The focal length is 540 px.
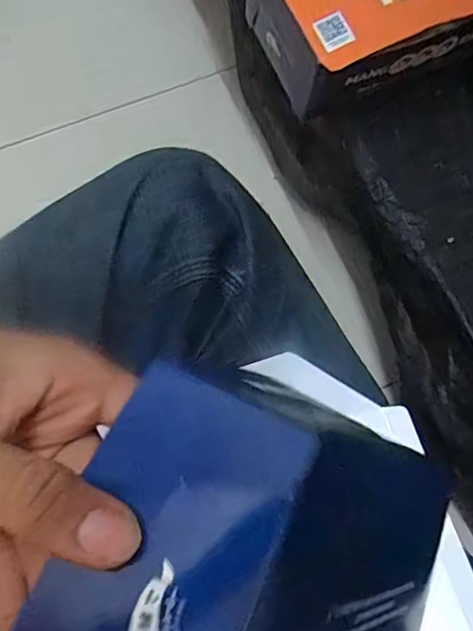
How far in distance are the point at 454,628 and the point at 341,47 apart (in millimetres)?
371

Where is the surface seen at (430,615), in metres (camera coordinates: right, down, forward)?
(0.121, 0.188, 0.327)

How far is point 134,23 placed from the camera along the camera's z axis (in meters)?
0.85

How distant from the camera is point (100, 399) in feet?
0.54

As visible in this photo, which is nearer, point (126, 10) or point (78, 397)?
point (78, 397)

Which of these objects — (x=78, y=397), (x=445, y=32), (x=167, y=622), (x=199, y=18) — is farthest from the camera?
(x=199, y=18)

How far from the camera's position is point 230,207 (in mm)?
381

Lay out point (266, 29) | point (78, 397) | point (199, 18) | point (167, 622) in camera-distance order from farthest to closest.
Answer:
point (199, 18), point (266, 29), point (78, 397), point (167, 622)

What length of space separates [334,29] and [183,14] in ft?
1.71

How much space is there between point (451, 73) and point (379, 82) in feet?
0.18

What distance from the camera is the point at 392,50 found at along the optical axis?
367 millimetres

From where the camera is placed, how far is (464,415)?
0.38 m

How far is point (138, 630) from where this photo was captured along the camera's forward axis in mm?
126

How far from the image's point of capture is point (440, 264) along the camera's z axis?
0.39 m

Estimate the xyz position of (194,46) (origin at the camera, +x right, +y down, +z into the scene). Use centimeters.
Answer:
(-6.6, -40.2, 84.0)

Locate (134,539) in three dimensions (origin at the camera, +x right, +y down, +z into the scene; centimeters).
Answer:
(-2.6, 5.8, 13.4)

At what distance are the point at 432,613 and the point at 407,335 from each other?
19.6 cm

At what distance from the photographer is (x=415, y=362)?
0.42 m

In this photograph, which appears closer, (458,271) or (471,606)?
(471,606)

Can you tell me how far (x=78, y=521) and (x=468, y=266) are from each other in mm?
338

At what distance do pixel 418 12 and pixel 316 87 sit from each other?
75mm

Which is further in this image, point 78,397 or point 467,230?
point 467,230

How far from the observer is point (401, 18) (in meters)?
0.36
